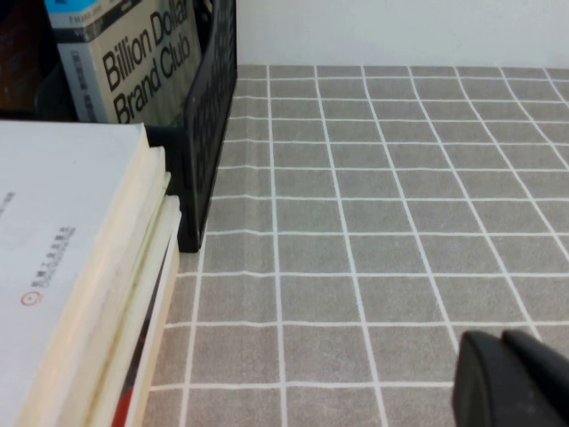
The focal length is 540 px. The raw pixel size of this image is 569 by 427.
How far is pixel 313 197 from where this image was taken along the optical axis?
402mm

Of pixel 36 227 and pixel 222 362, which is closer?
pixel 36 227

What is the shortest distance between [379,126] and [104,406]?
0.354m

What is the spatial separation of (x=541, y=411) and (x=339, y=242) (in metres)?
0.283

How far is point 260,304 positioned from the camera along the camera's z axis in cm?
31.9

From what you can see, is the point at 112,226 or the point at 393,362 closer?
the point at 112,226

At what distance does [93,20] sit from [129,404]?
21.8 centimetres

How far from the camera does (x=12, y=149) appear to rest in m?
0.259

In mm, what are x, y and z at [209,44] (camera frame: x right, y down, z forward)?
(-47, -115, 344)

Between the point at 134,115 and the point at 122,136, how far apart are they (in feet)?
0.371

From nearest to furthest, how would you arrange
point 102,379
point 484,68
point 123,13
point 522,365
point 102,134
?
point 522,365, point 102,379, point 102,134, point 123,13, point 484,68

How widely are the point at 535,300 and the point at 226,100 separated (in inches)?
11.34

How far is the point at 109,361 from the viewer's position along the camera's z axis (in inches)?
8.69

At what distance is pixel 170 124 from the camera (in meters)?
0.437

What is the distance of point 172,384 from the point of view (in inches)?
10.82

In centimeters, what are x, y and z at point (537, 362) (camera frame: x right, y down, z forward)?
(4.6, 2.5, 9.8)

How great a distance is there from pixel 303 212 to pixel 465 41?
1.031 ft

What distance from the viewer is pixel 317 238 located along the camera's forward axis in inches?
14.42

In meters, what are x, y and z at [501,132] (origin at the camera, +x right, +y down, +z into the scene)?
(0.196, -0.083, 0.487)

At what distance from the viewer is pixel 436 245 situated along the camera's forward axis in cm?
36.8

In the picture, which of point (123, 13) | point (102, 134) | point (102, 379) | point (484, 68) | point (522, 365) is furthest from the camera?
point (484, 68)

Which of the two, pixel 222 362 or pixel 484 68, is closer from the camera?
pixel 222 362

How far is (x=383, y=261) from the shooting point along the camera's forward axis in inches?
13.87
